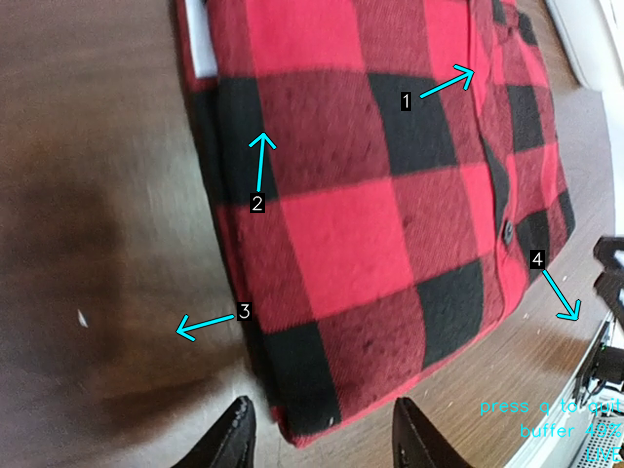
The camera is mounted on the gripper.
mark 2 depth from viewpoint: 9.4 cm
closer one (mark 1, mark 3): Mark 3
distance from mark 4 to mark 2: 42.4 cm
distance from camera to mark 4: 31.8 cm
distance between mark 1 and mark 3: 16.2 cm
